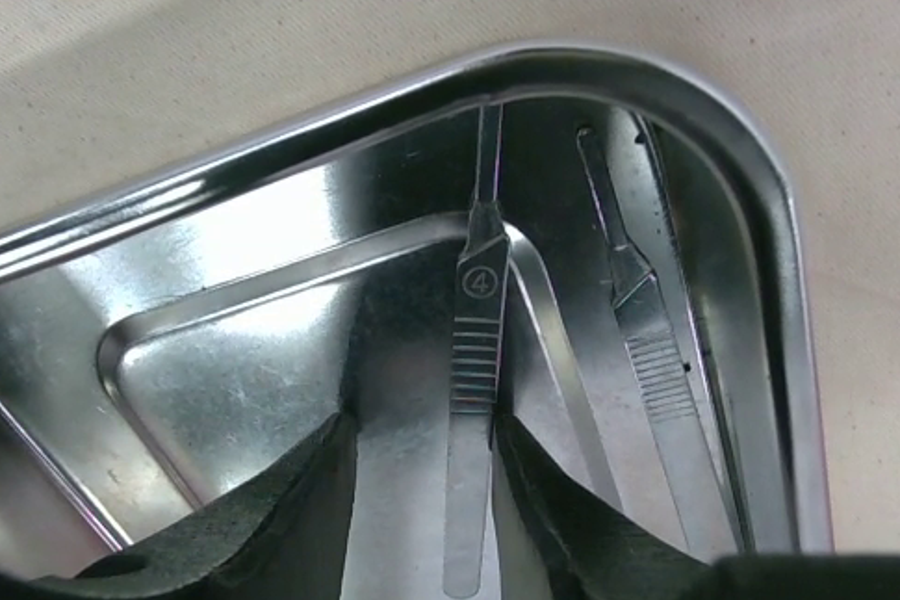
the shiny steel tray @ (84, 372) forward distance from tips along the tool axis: 0.8 centimeters
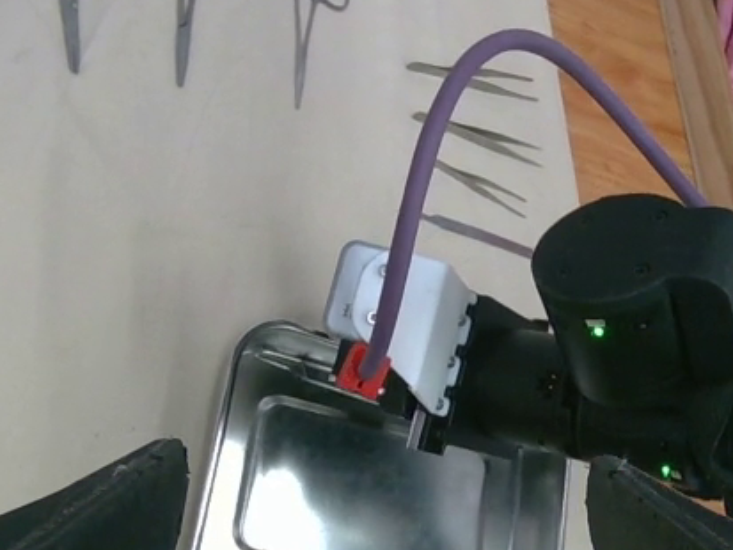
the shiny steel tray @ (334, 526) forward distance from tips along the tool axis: 12.1 centimeters
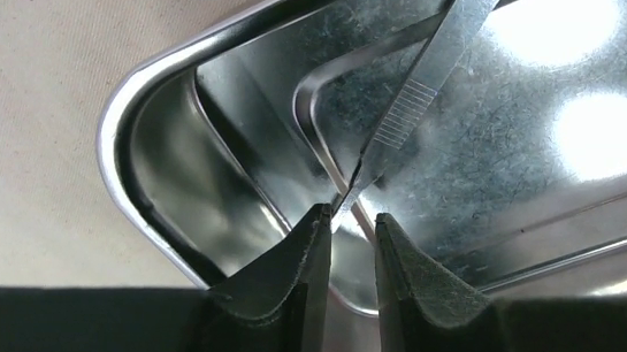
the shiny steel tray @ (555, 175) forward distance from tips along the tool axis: 1.5 centimeters
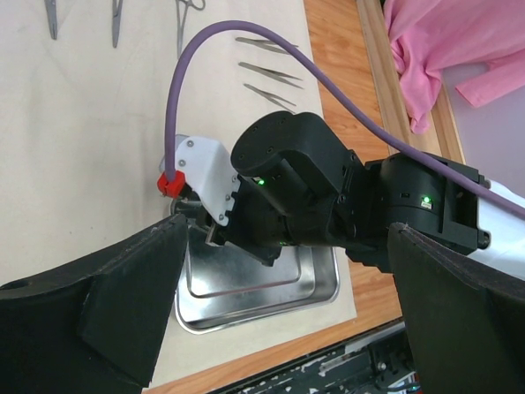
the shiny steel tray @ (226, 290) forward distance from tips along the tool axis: 9.2 centimeters
